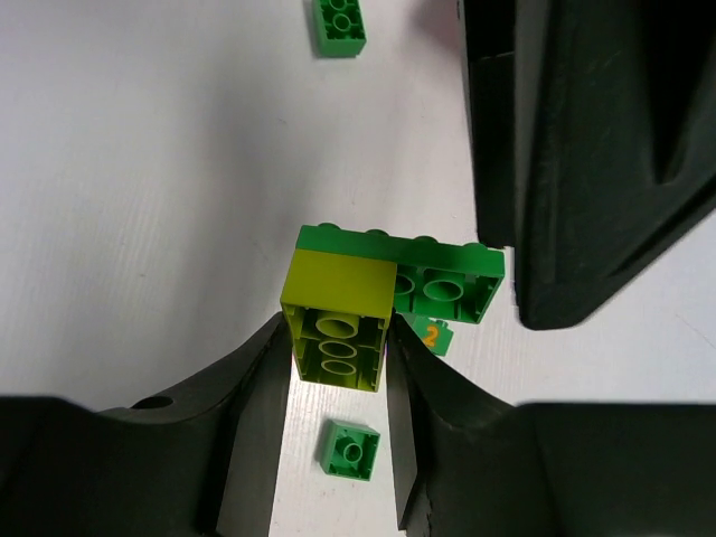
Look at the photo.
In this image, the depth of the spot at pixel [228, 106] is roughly 31cm.
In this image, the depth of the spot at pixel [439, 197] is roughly 35cm.
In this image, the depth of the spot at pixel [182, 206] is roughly 29cm.
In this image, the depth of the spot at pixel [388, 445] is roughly 32cm.
